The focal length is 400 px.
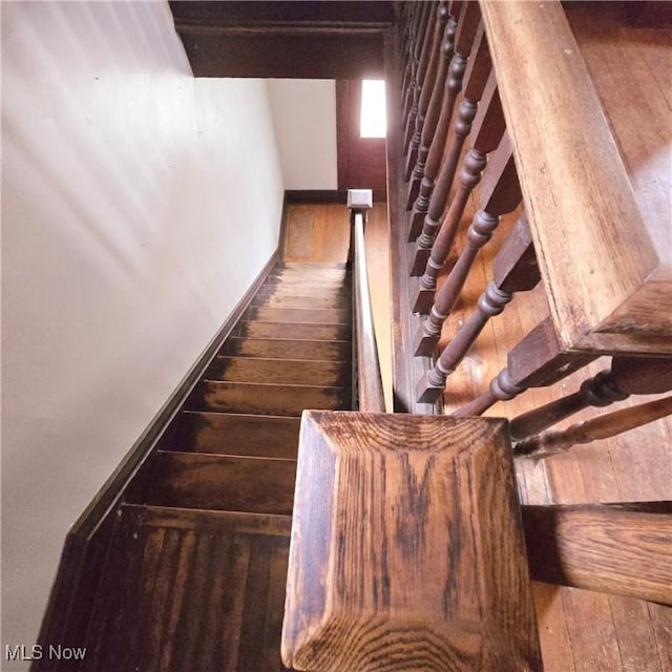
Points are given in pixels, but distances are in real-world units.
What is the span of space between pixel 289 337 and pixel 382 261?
74.5 inches

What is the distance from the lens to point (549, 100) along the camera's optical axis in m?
0.41

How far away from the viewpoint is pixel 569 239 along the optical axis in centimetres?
34

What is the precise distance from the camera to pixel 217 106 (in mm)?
2373

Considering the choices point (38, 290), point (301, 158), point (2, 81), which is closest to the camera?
point (2, 81)

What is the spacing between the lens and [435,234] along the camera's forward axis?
1.18 m

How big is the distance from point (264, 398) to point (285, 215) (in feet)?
11.9

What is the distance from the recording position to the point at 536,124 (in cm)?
40

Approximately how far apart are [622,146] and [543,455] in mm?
774

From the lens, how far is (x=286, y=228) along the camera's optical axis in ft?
16.5

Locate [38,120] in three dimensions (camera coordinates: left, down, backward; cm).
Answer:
(66, -48, -89)

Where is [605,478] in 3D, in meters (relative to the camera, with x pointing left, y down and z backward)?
(-0.67, 0.35, -1.00)

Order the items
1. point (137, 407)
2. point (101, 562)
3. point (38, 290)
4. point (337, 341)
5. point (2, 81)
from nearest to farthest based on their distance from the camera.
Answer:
1. point (2, 81)
2. point (38, 290)
3. point (101, 562)
4. point (137, 407)
5. point (337, 341)

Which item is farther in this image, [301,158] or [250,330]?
[301,158]

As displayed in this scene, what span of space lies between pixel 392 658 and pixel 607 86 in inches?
54.5

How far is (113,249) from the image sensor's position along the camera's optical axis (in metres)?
1.22

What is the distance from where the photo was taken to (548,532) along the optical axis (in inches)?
14.0

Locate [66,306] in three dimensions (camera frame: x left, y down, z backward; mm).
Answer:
(680, -76, -1021)

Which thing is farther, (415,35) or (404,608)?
(415,35)

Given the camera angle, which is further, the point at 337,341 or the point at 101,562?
the point at 337,341

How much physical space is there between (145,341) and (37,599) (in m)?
0.78

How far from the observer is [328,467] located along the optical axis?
1.17 feet

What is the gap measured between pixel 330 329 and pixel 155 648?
189cm
